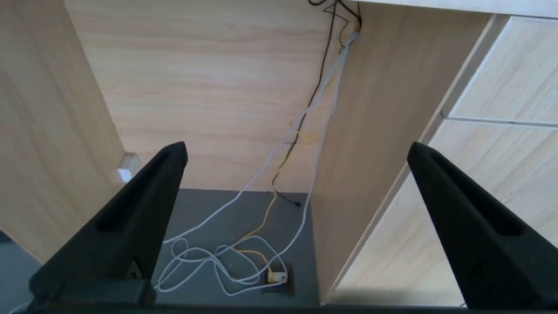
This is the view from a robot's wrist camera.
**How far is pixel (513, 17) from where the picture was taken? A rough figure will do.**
29 centimetres

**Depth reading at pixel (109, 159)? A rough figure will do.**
101 centimetres

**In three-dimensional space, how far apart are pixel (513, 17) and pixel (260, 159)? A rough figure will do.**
92 centimetres

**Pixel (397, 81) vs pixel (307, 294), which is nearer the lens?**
Pixel (397, 81)

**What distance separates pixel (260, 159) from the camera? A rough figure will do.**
115 centimetres

